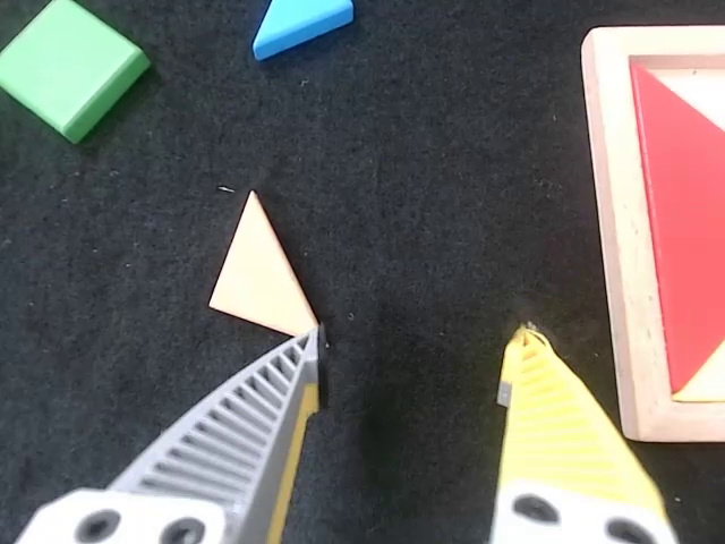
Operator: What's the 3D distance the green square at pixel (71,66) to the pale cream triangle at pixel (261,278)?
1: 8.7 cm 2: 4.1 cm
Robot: 1
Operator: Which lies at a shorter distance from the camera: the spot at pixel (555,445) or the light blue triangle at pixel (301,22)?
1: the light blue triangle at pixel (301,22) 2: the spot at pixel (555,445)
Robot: 2
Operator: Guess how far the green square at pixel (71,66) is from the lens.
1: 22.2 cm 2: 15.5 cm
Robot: 2
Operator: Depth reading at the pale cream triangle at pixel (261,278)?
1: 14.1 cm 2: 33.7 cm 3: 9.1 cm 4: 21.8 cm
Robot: 1
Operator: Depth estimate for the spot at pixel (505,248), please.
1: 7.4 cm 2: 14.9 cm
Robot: 2
